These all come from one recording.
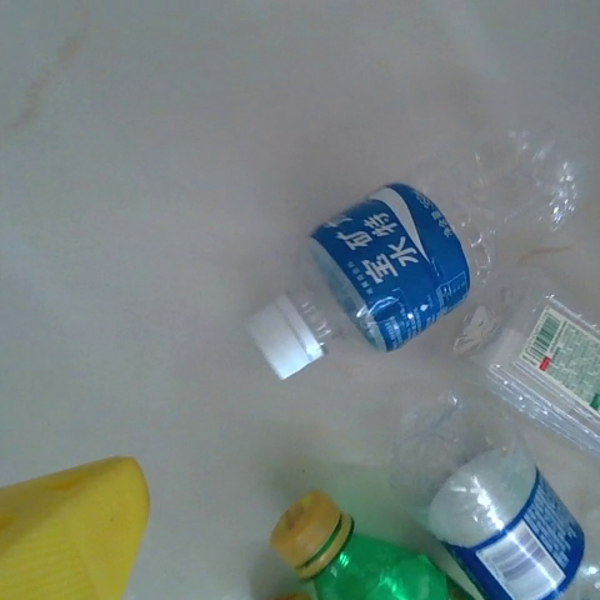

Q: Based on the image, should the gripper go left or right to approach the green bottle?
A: left
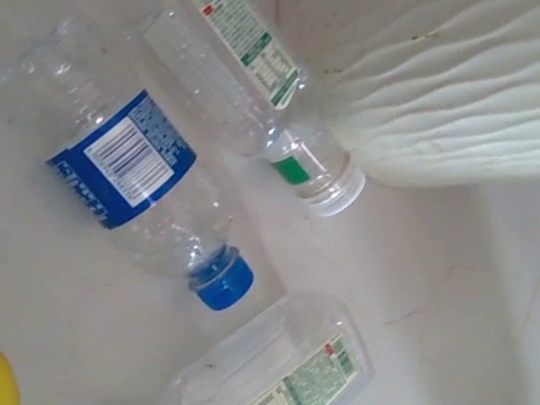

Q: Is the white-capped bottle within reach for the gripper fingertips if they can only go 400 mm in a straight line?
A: yes
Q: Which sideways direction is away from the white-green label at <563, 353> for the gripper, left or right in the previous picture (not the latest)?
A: left
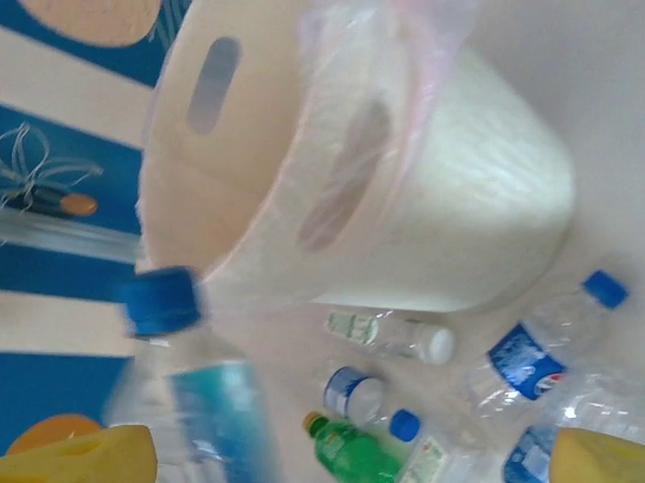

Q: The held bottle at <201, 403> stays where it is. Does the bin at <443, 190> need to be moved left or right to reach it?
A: left
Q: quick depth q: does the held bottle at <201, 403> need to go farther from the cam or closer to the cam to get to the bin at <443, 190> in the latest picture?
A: farther
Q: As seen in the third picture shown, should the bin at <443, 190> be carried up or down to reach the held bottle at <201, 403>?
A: down
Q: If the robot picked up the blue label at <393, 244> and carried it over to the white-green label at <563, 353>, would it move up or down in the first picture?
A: down
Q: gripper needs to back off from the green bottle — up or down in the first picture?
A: up
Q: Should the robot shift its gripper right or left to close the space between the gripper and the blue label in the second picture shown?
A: left
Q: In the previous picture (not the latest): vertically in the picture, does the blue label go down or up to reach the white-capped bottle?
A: up
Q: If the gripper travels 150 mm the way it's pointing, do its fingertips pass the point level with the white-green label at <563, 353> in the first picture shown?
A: yes
